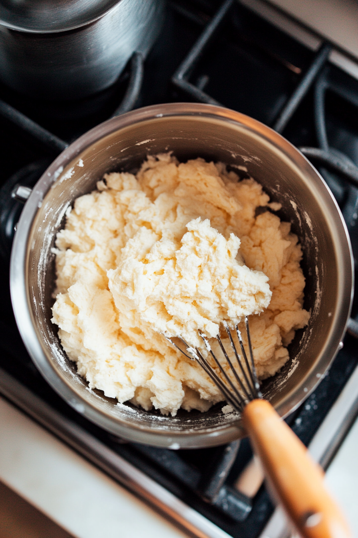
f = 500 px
Operator: From this photo, how wide is the pot rim located at 23,299?
Options: 65.8cm | 19.3cm | 35.6cm | 121.5cm
Robot: 19.3cm
Operator: Width of the lumpy white dough located at 172,278 please.
Options: 16.1cm | 24.5cm
Robot: 16.1cm
